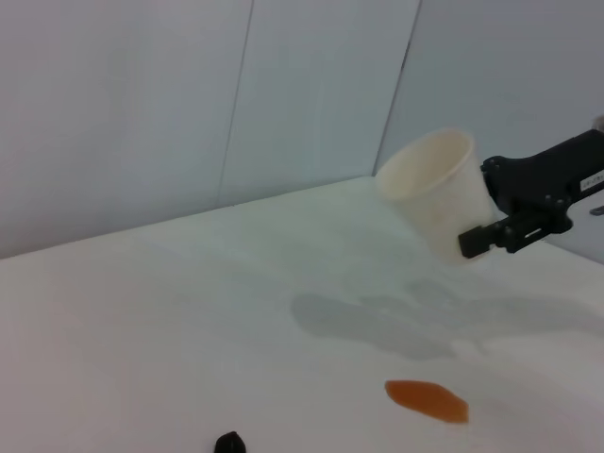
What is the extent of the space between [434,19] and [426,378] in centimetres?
61.8

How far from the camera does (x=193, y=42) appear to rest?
0.55 m

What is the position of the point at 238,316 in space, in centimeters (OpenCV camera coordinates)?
(-4.5, 6.9, 45.0)

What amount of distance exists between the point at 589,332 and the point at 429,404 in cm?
28.0

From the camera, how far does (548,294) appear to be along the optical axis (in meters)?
0.66

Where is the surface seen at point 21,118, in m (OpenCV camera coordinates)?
(-0.210, -0.085, 0.445)

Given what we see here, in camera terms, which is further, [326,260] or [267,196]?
[267,196]

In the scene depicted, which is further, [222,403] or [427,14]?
[427,14]

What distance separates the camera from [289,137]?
73.9 centimetres

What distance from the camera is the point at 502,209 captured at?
1.346ft

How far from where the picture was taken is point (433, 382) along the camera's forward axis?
434mm

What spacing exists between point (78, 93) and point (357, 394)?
12.76 inches

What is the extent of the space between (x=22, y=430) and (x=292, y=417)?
0.15 metres

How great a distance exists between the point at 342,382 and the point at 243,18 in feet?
1.25

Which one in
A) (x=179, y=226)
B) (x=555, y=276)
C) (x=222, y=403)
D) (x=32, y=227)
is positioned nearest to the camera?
(x=222, y=403)

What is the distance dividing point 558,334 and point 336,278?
225 millimetres

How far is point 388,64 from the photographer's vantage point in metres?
0.87

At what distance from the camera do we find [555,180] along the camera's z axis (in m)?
0.39

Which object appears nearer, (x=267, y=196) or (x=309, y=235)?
(x=309, y=235)

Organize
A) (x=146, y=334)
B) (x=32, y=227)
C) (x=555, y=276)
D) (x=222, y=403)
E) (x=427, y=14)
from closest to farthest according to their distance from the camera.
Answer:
(x=222, y=403) < (x=146, y=334) < (x=32, y=227) < (x=555, y=276) < (x=427, y=14)

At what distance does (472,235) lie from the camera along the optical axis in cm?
38.8

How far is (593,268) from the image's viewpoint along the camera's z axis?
31.50 inches

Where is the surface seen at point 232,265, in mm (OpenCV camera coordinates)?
(-58, 34, 529)
